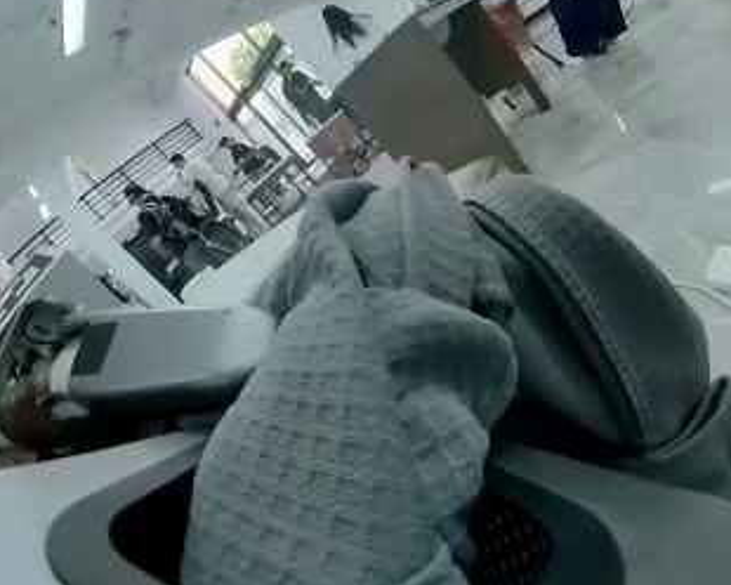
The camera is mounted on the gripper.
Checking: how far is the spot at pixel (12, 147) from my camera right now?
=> About 7.2 feet
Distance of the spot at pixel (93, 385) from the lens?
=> About 0.3 feet
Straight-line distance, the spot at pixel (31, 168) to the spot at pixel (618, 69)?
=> About 14.2 feet
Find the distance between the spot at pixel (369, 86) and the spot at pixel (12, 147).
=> About 11.1 feet
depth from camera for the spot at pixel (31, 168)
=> About 7.6 feet
